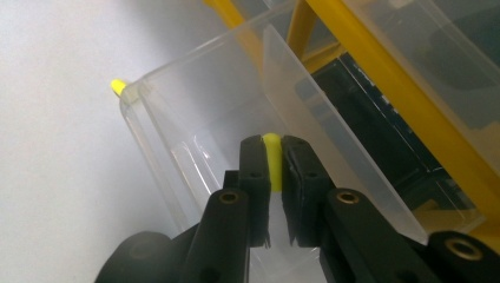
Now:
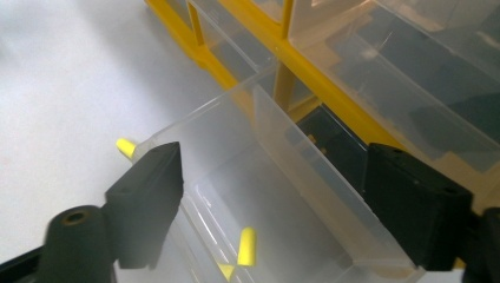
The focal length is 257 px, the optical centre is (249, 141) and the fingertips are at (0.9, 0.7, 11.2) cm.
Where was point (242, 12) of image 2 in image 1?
out of view
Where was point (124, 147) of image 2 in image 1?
[118, 88]
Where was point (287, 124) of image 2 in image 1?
[299, 75]
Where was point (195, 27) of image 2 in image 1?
out of view
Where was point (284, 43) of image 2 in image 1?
out of view
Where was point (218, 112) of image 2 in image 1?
[221, 55]
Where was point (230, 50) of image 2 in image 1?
out of view
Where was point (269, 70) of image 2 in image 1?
[285, 6]
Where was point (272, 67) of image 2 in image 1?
[290, 4]
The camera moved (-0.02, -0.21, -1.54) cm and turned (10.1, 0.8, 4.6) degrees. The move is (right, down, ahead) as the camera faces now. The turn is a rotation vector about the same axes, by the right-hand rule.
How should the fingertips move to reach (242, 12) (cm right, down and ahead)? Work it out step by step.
Match in image 1: out of view, so can't triangulate
Depth by eye ~ 14.7 cm
Right of the camera = (x - centre x) * depth / focal length = (242 - 249) * 14.7 / 257 = -0.4 cm
Down from the camera = (y - centre y) * depth / focal length = (12 - 141) * 14.7 / 257 = -7.4 cm
Offset = (right, down, depth) - fingertips = (-0.4, -7.4, 14.7) - (0.9, 0.7, 11.2) = (-1.3, -8.1, 3.5) cm
Between the fingers? no
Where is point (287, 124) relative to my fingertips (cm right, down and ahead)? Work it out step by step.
Match in image 1: (299, 75)
Lens distortion: small
Corrected for the turn = (299, 75) rotated by (-10.1, -0.8, -4.6) degrees = (290, 118)
Parallax in y = 118 - 124 = -6 px, too small to triangulate
Depth by eye ~ 14.1 cm
Right of the camera = (x - centre x) * depth / focal length = (287 - 249) * 14.1 / 257 = 2.1 cm
Down from the camera = (y - centre y) * depth / focal length = (124 - 141) * 14.1 / 257 = -0.9 cm
Offset = (right, down, depth) - fingertips = (2.1, -0.9, 14.1) - (0.9, 0.7, 11.2) = (1.2, -1.6, 2.9) cm
Between the fingers? no
